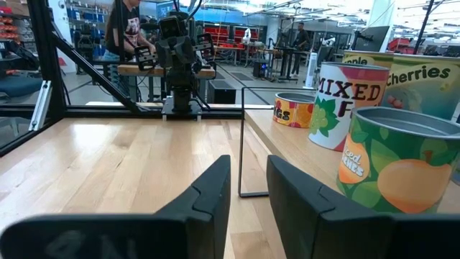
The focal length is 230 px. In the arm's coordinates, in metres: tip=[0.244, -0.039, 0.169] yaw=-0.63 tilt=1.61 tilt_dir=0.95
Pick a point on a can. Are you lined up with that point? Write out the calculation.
Can: pixel (398, 162)
Where the gripper would land if lowered vertically: below the image
Error right in the image ≈ 0.088 m
Error up in the image ≈ 0.023 m
Image right, in the arm's axes = (cos(yaw), sin(yaw)) = (cos(-0.63), sin(-0.63)) = (0.808, -0.589)
Image up, in the arm's axes = (-sin(yaw), cos(yaw)) = (0.589, 0.808)
Move = error right × image right + error up × image up = 0.088 × (0.808, -0.589) + 0.023 × (0.589, 0.808) = (0.085, -0.033) m
Goal = tip + move = (0.244, -0.039) + (0.085, -0.033) = (0.329, -0.072) m
Distance to move = √(0.085² + (-0.033)²) = 0.091 m
Lined up (within 0.02 m)? 0.091 ≥ 0.02, so no
